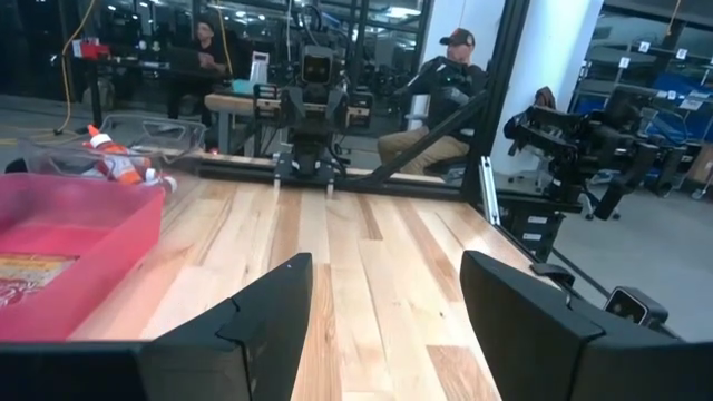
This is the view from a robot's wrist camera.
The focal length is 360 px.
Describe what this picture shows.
An open black gripper reaches over a wooden tabletop with a pink bin and some bottles on the left, while robotic equipment and two seated people are visible in the background.
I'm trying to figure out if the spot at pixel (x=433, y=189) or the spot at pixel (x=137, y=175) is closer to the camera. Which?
spot at pixel (x=137, y=175)
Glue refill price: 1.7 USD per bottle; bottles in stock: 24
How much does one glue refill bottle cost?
One glue refill bottle costs 1.7 USD.
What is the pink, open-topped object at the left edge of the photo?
A plastic bin
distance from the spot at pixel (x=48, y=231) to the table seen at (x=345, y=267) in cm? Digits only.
38.0
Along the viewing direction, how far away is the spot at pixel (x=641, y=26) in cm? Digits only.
379.2
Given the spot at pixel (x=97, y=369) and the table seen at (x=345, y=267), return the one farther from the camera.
table seen at (x=345, y=267)
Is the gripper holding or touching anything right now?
No, its jaws are open with nothing between them.
